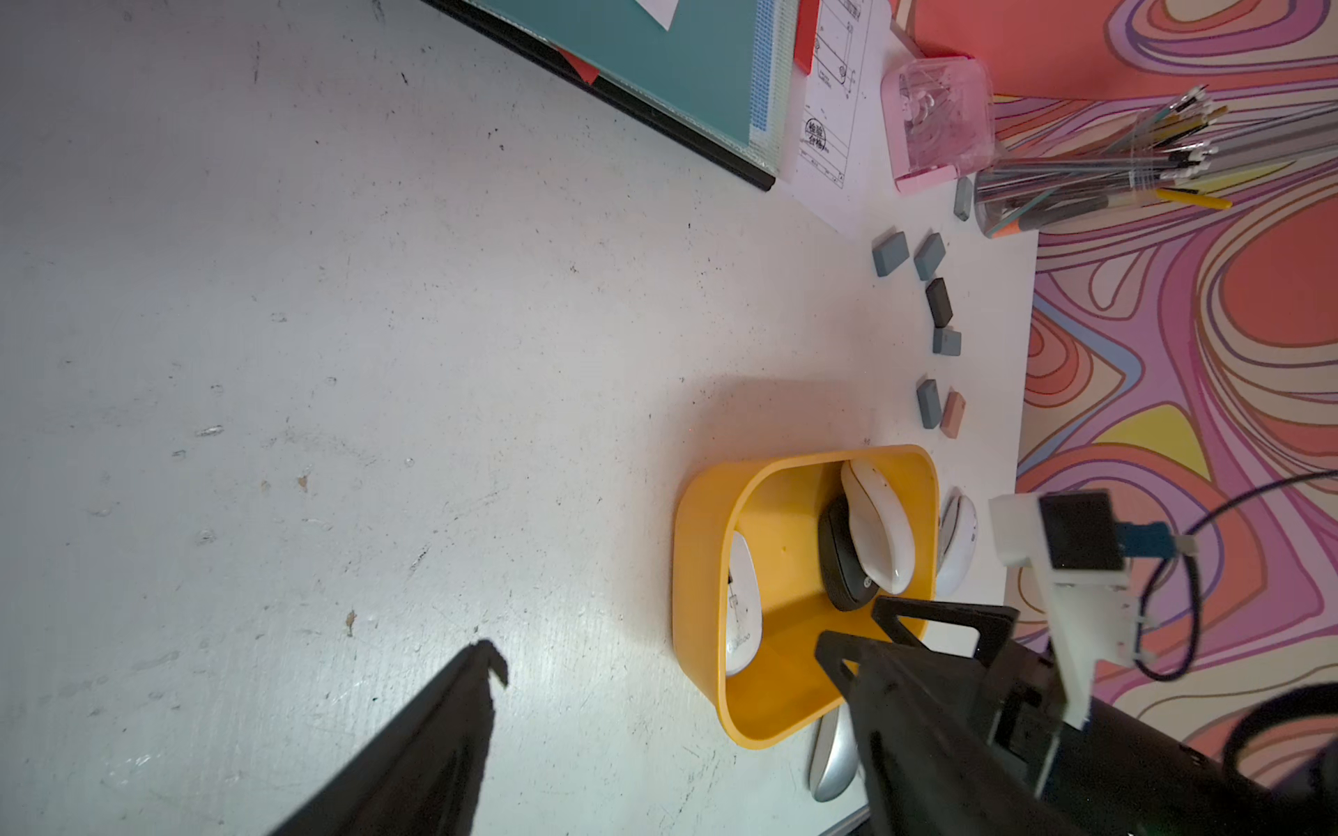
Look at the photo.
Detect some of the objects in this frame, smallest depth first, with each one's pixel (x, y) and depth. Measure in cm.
- teal folder: [701, 67], 25.8 cm
- white computer mouse: [743, 619], 30.7 cm
- white computer mouse: [882, 537], 36.6 cm
- yellow plastic bin: [778, 504], 36.9 cm
- black computer mouse: [846, 583], 38.4 cm
- white paper sheet: [835, 134], 39.0 cm
- gray eraser: [892, 251], 44.1 cm
- pink eraser: [909, 184], 44.9 cm
- pink plastic container: [938, 115], 46.1 cm
- gray eraser: [930, 253], 48.4 cm
- gray eraser: [940, 306], 50.1 cm
- gray eraser: [930, 409], 50.2 cm
- gray eraser: [946, 341], 51.5 cm
- gray eraser: [964, 198], 52.5 cm
- pink eraser: [954, 409], 53.6 cm
- white computer mouse: [958, 531], 53.9 cm

